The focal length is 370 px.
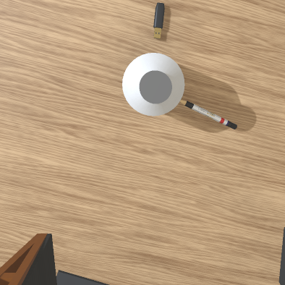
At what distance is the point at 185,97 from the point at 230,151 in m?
0.10

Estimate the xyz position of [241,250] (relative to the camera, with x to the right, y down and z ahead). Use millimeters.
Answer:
(141, 154, 516)

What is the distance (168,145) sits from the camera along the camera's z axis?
1.582ft

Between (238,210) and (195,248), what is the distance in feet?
0.27

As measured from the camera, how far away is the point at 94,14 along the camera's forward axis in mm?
447

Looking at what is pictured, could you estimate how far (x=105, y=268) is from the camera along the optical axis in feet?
1.70

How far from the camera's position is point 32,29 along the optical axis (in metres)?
0.45

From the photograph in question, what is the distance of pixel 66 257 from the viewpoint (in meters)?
0.51

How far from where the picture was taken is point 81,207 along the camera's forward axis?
1.633ft

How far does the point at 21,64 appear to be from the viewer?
1.503 feet

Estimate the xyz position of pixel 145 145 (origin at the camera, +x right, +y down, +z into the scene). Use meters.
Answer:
(0.005, 0.004, 0.482)

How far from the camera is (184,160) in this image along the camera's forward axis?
0.49 m
